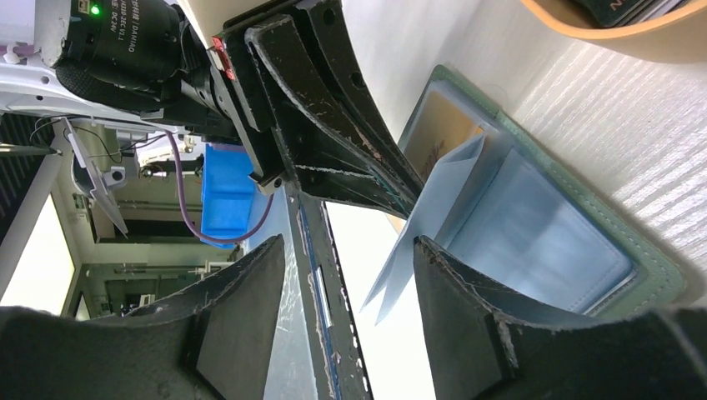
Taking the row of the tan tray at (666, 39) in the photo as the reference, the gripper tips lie below it.
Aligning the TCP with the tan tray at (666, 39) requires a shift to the right.
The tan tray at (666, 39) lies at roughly 8.2 centimetres from the camera.
